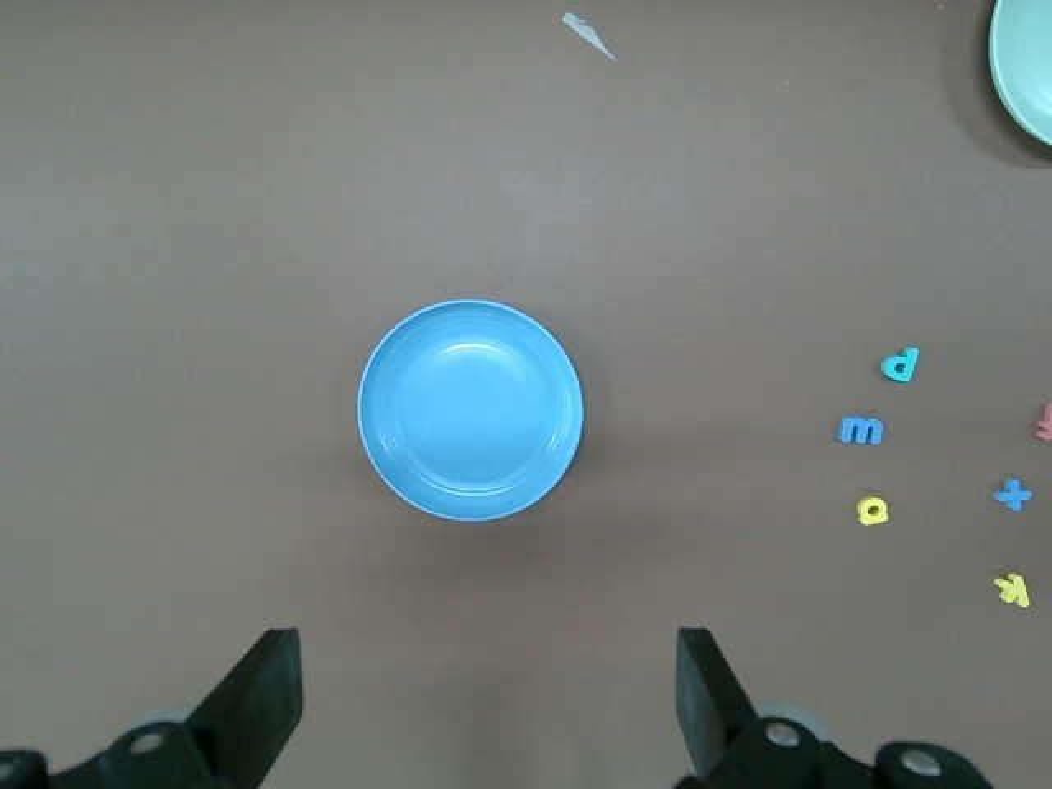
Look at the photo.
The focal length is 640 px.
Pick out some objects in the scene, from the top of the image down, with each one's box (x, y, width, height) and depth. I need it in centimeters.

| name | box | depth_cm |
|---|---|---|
| blue plate | [358, 301, 226, 220] | 58.0 |
| cyan letter d | [881, 347, 38, 36] | 57.4 |
| blue letter m | [838, 416, 45, 29] | 58.1 |
| blue plus sign | [993, 478, 39, 33] | 58.6 |
| yellow letter | [858, 496, 31, 30] | 59.3 |

